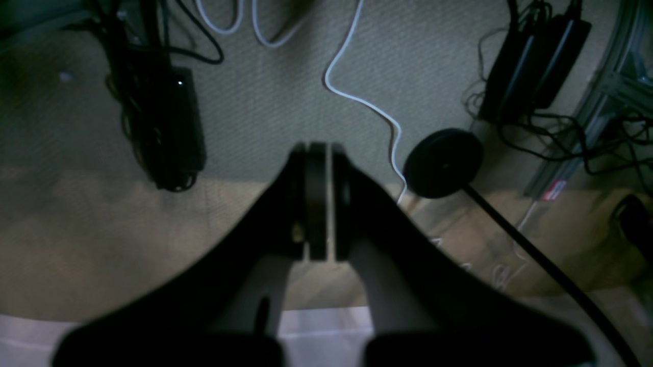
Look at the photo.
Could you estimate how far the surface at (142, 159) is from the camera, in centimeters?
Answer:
32.7
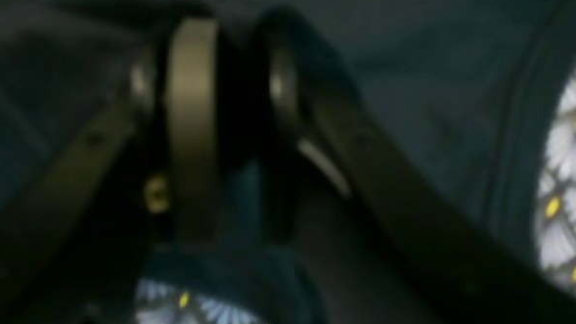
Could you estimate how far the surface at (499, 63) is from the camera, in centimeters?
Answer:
24.5
